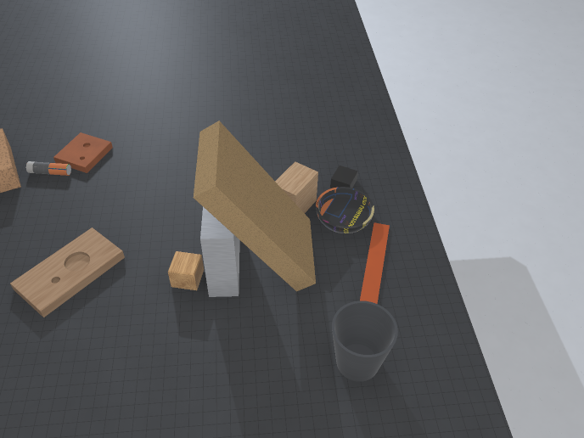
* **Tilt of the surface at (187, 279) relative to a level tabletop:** 90 deg
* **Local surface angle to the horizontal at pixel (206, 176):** 33 deg
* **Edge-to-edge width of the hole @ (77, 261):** 3.4 centimeters
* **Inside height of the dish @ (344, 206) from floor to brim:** 1.5 centimeters
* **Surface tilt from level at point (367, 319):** 81 deg
